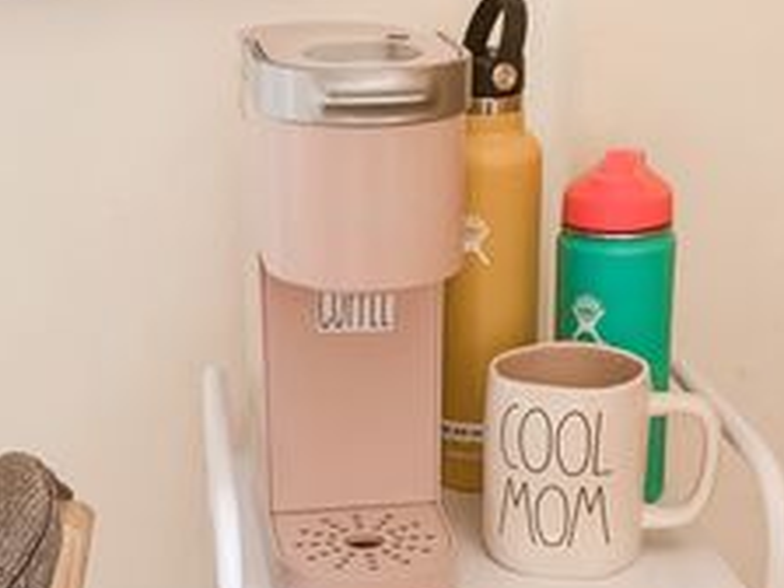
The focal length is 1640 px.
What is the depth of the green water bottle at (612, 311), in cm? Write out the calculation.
Edge pixels: (658, 172), (645, 500)
Actual size ≈ 22.6 cm
Size in pixels = sqrt((658 - 645)^2 + (500 - 172)^2) = 328 px
Distance = focal length * actual size / size in pixels = 1640 * 22.6 / 328 = 113.0 cm
